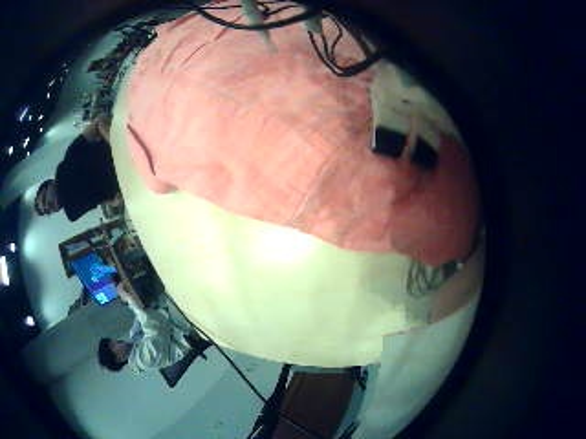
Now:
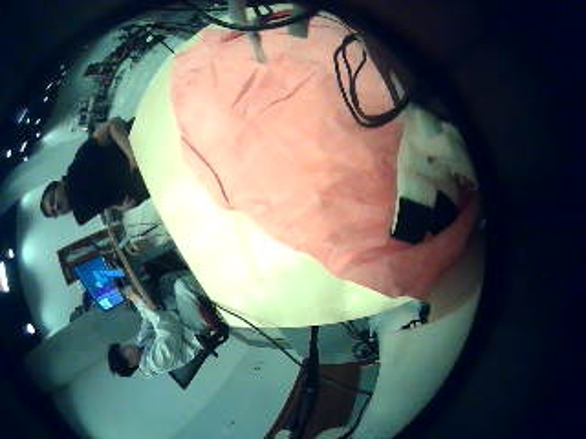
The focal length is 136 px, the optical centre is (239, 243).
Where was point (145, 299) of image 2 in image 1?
[135, 296]
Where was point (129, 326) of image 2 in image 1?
[122, 321]
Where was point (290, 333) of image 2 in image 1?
hidden
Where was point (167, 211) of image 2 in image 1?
[132, 210]
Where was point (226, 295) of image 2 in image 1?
[190, 309]
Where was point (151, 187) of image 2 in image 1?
[121, 184]
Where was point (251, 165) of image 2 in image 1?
[171, 146]
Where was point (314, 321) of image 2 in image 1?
[285, 359]
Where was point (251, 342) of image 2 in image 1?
hidden
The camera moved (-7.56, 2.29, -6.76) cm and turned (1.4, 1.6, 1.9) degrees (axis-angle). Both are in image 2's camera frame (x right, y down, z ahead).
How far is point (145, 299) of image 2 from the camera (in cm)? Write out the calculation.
Same point in image 1: (135, 296)
Lens distortion: too large to triangulate
Depth by eye ≈ 78.4 cm
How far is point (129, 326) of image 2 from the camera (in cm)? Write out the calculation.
Same point in image 1: (122, 321)
Lens distortion: too large to triangulate
Depth by eye ≈ 141.5 cm
